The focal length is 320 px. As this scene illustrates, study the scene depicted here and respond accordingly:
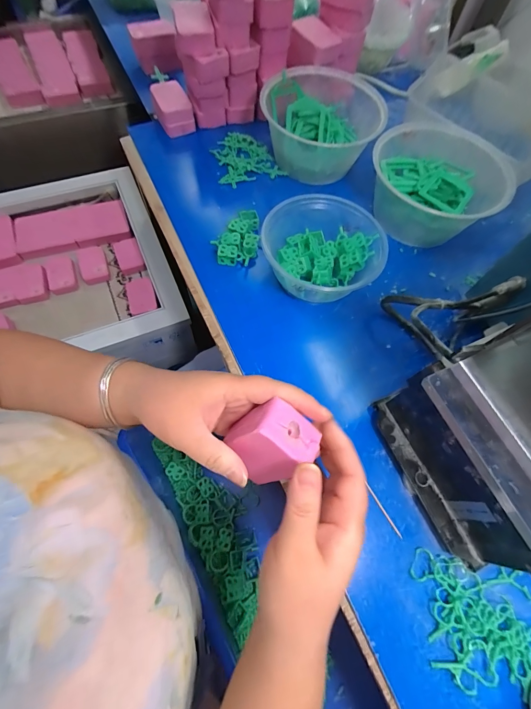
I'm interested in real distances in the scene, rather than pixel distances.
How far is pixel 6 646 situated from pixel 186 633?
103 mm

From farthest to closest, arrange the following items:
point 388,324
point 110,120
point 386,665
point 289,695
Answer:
point 110,120 > point 388,324 > point 386,665 > point 289,695

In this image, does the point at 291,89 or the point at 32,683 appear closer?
the point at 32,683

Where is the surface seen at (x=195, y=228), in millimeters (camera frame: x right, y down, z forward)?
(-106, -192, 491)

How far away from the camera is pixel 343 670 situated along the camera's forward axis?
34.5cm

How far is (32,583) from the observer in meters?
0.176

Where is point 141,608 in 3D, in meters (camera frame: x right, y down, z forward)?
(-0.074, 0.151, 0.193)

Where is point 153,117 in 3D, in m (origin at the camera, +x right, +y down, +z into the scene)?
(-0.183, -0.388, 0.526)

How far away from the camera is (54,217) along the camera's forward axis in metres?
0.650

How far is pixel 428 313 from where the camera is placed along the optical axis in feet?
1.028

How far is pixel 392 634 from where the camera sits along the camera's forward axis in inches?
10.21

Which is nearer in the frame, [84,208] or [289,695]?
[289,695]

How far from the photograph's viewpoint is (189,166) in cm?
48.3

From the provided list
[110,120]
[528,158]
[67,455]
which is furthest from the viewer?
[110,120]

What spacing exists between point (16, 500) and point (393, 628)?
0.290m

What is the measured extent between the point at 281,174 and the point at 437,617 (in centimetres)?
53.4

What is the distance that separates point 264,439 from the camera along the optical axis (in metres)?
0.210

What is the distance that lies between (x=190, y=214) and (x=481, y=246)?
0.411 metres

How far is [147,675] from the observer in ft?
0.572

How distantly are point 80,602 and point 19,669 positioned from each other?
0.107ft

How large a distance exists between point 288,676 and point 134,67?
83.2cm

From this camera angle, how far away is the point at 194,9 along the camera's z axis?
432mm

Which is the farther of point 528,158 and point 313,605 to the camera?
point 528,158
